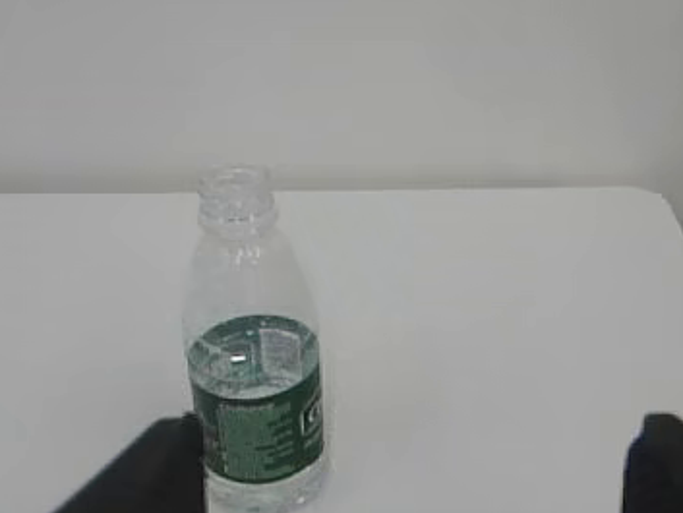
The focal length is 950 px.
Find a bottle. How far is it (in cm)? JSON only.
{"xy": [248, 314], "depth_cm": 39.1}
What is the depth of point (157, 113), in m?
0.68
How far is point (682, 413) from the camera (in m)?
0.52
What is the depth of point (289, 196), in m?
0.69
